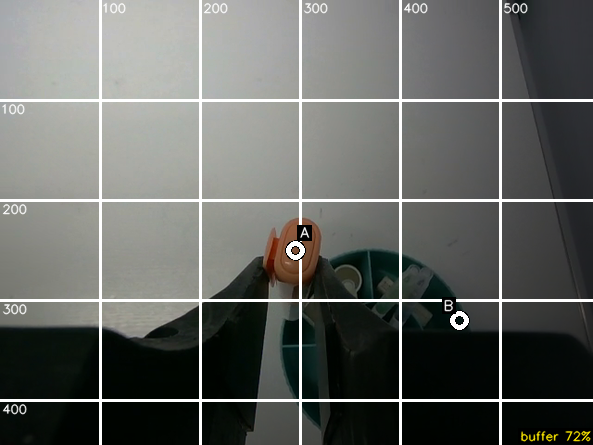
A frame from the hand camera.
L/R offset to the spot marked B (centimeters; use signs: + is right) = +12.7
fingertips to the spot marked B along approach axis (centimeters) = 4.2
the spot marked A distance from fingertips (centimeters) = 2.9
